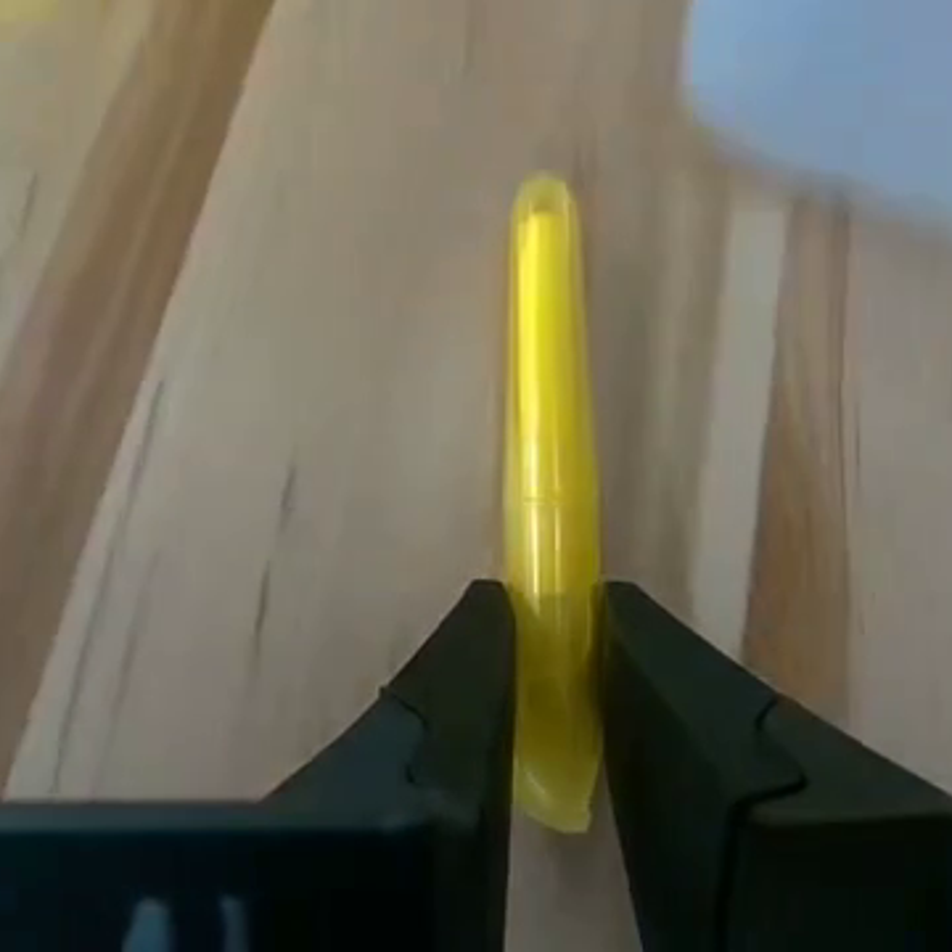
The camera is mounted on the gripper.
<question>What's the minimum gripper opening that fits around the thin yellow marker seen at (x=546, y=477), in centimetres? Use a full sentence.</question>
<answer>The thin yellow marker seen at (x=546, y=477) is roughly 1.0 centimetres across.</answer>
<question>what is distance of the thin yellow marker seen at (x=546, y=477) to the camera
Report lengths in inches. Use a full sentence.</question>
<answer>The camera is separated from the thin yellow marker seen at (x=546, y=477) by 3.7 inches.</answer>
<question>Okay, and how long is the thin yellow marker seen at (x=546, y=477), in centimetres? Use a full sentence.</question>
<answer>Taking its longest dimension, the thin yellow marker seen at (x=546, y=477) measures about 7.3 centimetres.</answer>
